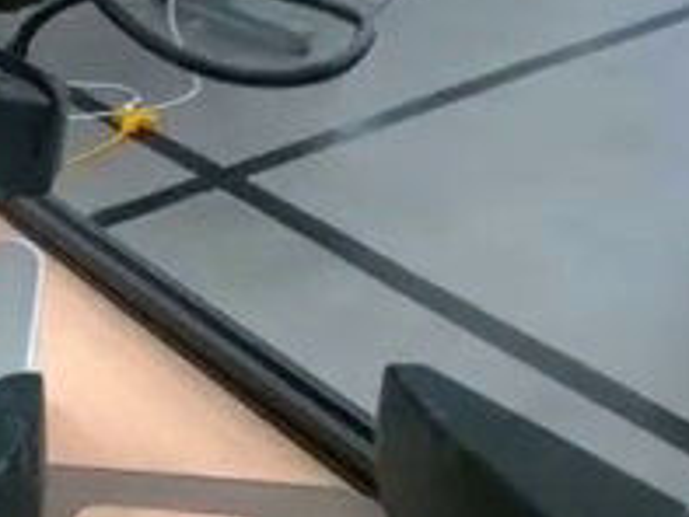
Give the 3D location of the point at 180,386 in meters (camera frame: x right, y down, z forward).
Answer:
(-0.073, 0.056, 0.494)

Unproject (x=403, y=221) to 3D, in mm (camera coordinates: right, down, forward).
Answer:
(106, -76, 2385)

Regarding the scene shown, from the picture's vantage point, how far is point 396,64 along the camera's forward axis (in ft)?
10.299

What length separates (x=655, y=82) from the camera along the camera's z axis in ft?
10.085

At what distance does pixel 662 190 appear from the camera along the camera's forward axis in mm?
2555

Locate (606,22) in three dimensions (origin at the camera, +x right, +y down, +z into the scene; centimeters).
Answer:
(72.4, -68.2, 345.9)

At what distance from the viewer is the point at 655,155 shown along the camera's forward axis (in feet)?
8.823

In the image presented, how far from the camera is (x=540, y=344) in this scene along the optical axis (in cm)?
203.8

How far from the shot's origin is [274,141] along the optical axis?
8.853 feet

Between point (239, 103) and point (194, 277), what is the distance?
846mm

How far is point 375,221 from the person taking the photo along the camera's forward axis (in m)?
2.379

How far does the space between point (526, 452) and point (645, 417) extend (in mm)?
1853

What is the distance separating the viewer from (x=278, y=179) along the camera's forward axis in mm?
2518

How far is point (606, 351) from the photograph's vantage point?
203.1 centimetres

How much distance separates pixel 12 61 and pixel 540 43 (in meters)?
3.028
